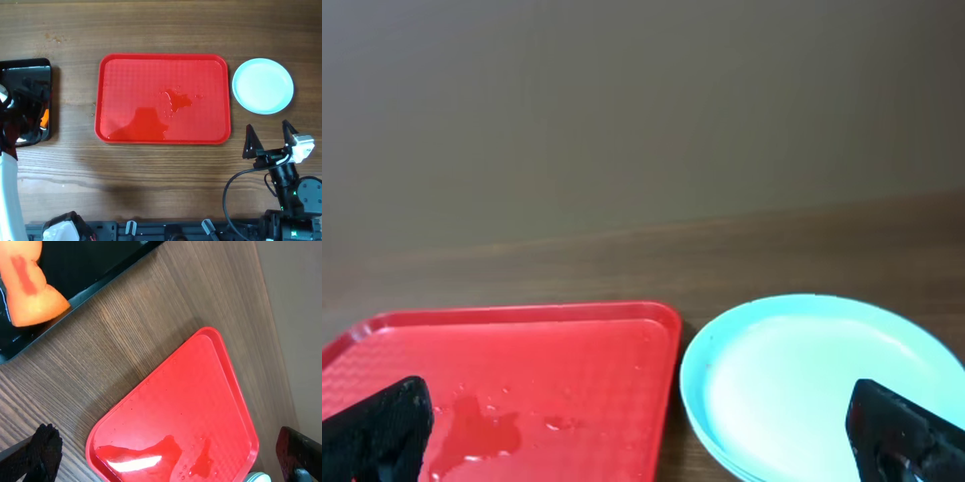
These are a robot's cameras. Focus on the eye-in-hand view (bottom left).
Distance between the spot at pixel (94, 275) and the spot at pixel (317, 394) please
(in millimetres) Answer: It comes to 664 mm.
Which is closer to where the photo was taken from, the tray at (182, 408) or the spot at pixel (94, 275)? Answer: The spot at pixel (94, 275) is in front.
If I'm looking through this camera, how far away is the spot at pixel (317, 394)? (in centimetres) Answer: The camera is 61 cm from the spot at pixel (317, 394).
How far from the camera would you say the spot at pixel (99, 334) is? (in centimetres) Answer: The depth is 28 cm.
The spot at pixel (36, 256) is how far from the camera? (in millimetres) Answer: Around 202 mm.
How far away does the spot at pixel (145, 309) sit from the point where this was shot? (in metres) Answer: Maybe 0.32 m.
